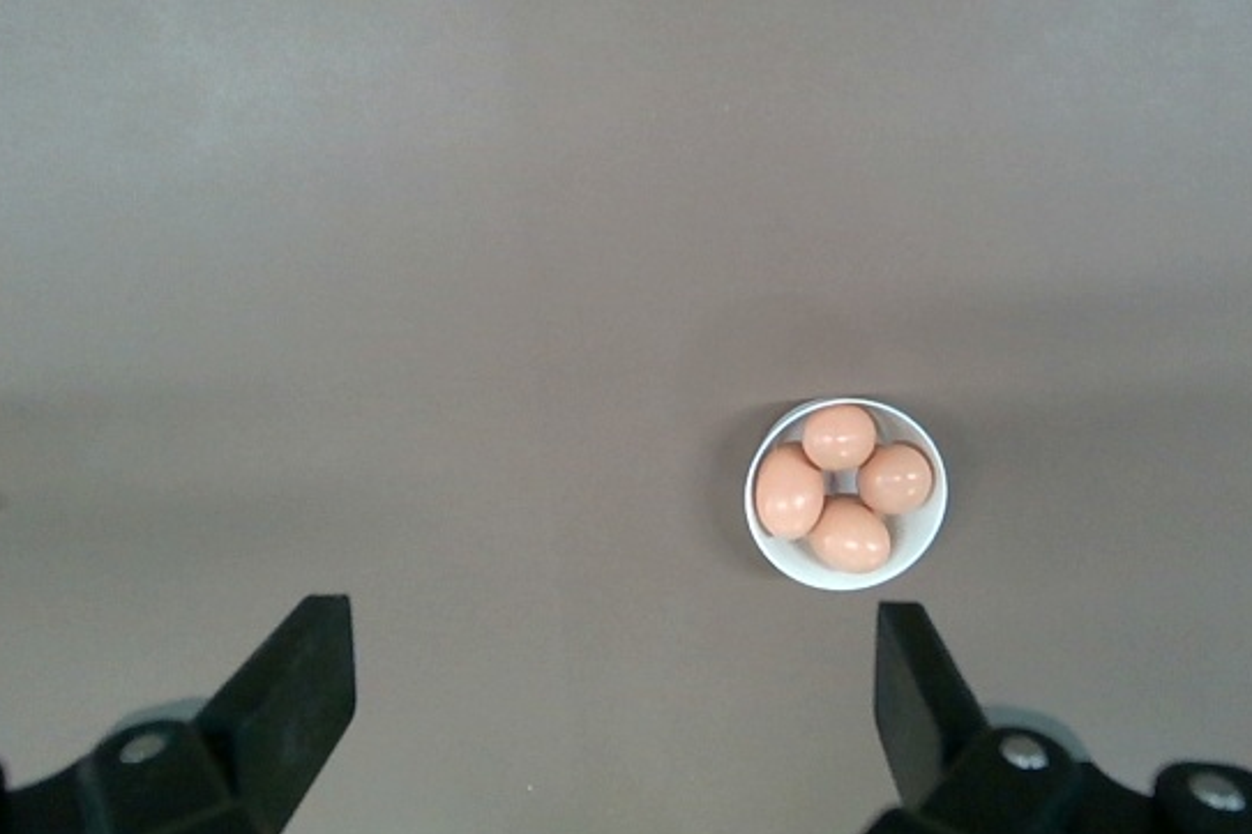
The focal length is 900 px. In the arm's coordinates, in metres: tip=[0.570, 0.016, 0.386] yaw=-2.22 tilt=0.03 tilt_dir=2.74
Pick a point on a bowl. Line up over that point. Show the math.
Bowl: pixel (914, 528)
Spot straight below the gripper: (653, 305)
Error right in the picture ≈ 0.153 m
Error up in the picture ≈ -0.131 m
Picture right, in the arm's axes = (cos(yaw), sin(yaw)) = (cos(-2.22), sin(-2.22)) = (-0.605, -0.797)
Picture up, in the arm's axes = (-sin(yaw), cos(yaw)) = (0.797, -0.605)
Move = error right * picture right + error up * picture up = 0.153 * (-0.605, -0.797) + (-0.131) * (0.797, -0.605) = (-0.197, -0.043) m
Goal = tip + move = (0.570, 0.016) + (-0.197, -0.043) = (0.373, -0.027) m
Length of the move = sqrt((-0.197)^2 + (-0.043)^2) = 0.202 m
Already lined up (within 0.02 m)? 0.202 >= 0.02, so no
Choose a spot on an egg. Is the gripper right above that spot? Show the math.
Egg: pixel (847, 540)
Spot straight below the gripper: (653, 305)
Error right in the picture ≈ 0.111 m
Error up in the picture ≈ -0.131 m
Picture right, in the arm's axes = (cos(yaw), sin(yaw)) = (cos(-2.22), sin(-2.22)) = (-0.605, -0.797)
Picture up, in the arm's axes = (-sin(yaw), cos(yaw)) = (0.797, -0.605)
Move = error right * picture right + error up * picture up = 0.111 * (-0.605, -0.797) + (-0.131) * (0.797, -0.605) = (-0.172, -0.009) m
Goal = tip + move = (0.570, 0.016) + (-0.172, -0.009) = (0.398, 0.007) m
Length of the move = sqrt((-0.172)^2 + (-0.009)^2) = 0.172 m
Lined up (within 0.02 m)? 0.172 >= 0.02, so no
